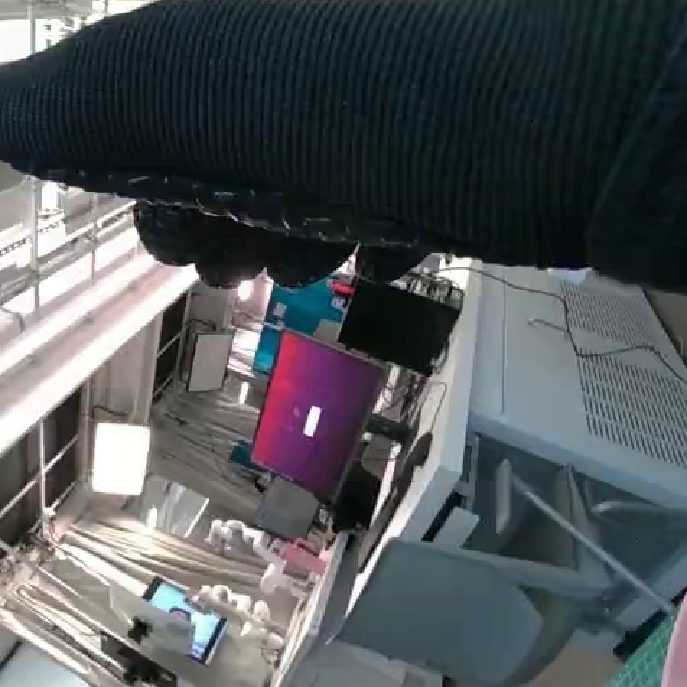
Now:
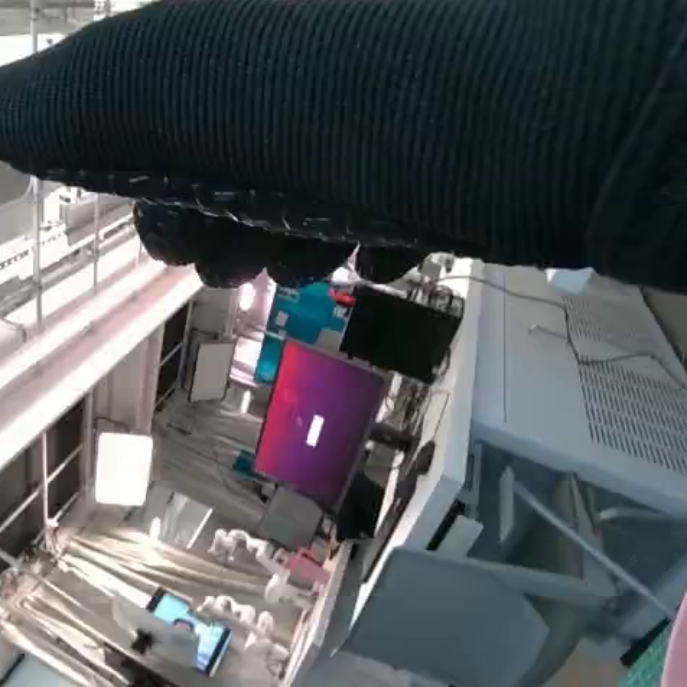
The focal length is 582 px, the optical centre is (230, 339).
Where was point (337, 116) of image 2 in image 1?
on the gripper
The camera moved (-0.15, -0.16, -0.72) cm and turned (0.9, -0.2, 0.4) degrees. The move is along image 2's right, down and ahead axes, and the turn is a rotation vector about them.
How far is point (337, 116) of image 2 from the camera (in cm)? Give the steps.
Match in image 1: it moves with the camera, so can't triangulate
Depth by eye ≈ 6.0 cm
